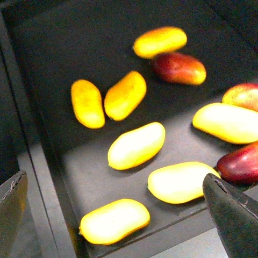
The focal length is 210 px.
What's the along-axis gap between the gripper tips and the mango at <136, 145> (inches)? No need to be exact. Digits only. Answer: 10
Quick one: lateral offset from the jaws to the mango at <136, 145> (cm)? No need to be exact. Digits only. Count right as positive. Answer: 6
